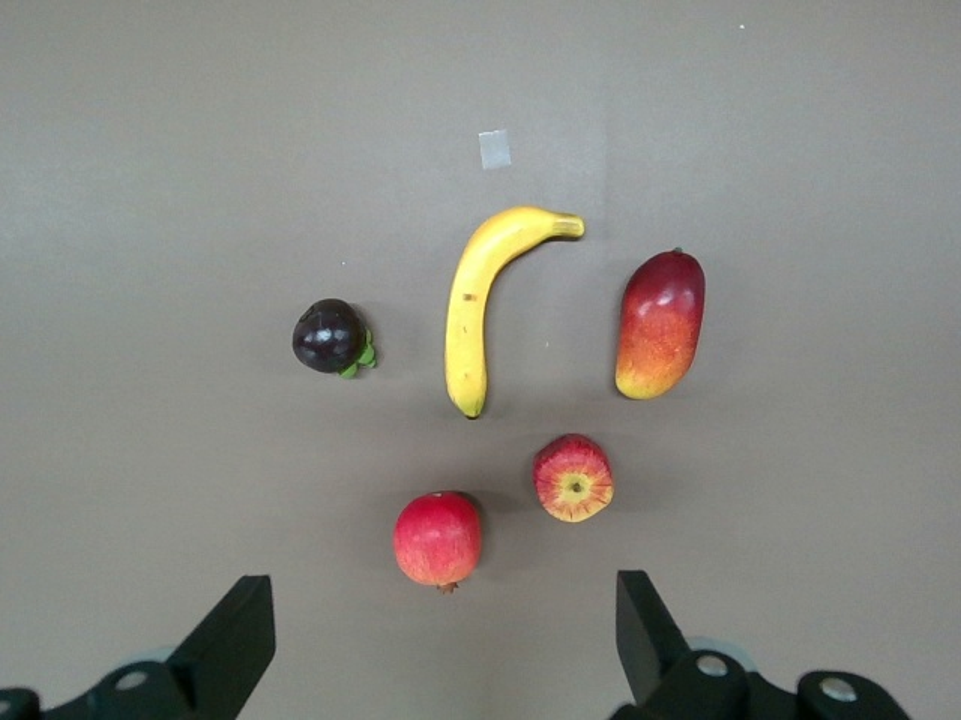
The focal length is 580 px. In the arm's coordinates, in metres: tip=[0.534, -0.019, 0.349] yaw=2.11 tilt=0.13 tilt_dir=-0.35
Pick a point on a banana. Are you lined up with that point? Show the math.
Banana: pixel (479, 297)
Where the gripper would land: (514, 369)
Error right in the picture ≈ -0.025 m
Error up in the picture ≈ 0.065 m
Picture right, in the arm's axes = (cos(yaw), sin(yaw)) = (cos(2.11), sin(2.11)) = (-0.513, 0.858)
Picture up, in the arm's axes = (-sin(yaw), cos(yaw)) = (-0.858, -0.513)
Move = error right * picture right + error up * picture up = -0.025 * (-0.513, 0.858) + 0.065 * (-0.858, -0.513) = (-0.043, -0.055) m
Goal = tip + move = (0.534, -0.019) + (-0.043, -0.055) = (0.491, -0.074) m
Distance to move = sqrt((-0.043)^2 + (-0.055)^2) = 0.070 m
Lined up (within 0.02 m)? 0.070 >= 0.02, so no
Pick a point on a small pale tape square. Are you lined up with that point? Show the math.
Small pale tape square: pixel (493, 149)
Where the gripper would land: (514, 369)
Error right in the picture ≈ -0.015 m
Error up in the picture ≈ 0.186 m
Picture right, in the arm's axes = (cos(yaw), sin(yaw)) = (cos(2.11), sin(2.11)) = (-0.513, 0.858)
Picture up, in the arm's axes = (-sin(yaw), cos(yaw)) = (-0.858, -0.513)
Move = error right * picture right + error up * picture up = -0.015 * (-0.513, 0.858) + 0.186 * (-0.858, -0.513) = (-0.152, -0.108) m
Goal = tip + move = (0.534, -0.019) + (-0.152, -0.108) = (0.382, -0.127) m
Distance to move = sqrt((-0.152)^2 + (-0.108)^2) = 0.186 m
Lined up (within 0.02 m)? 0.186 >= 0.02, so no
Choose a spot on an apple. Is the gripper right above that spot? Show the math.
Apple: pixel (572, 477)
Where the gripper would land: (514, 369)
Error right in the picture ≈ 0.049 m
Error up in the picture ≈ -0.078 m
Picture right, in the arm's axes = (cos(yaw), sin(yaw)) = (cos(2.11), sin(2.11)) = (-0.513, 0.858)
Picture up, in the arm's axes = (-sin(yaw), cos(yaw)) = (-0.858, -0.513)
Move = error right * picture right + error up * picture up = 0.049 * (-0.513, 0.858) + (-0.078) * (-0.858, -0.513) = (0.042, 0.082) m
Goal = tip + move = (0.534, -0.019) + (0.042, 0.082) = (0.576, 0.063) m
Distance to move = sqrt(0.042^2 + 0.082^2) = 0.092 m
Lined up (within 0.02 m)? 0.092 >= 0.02, so no
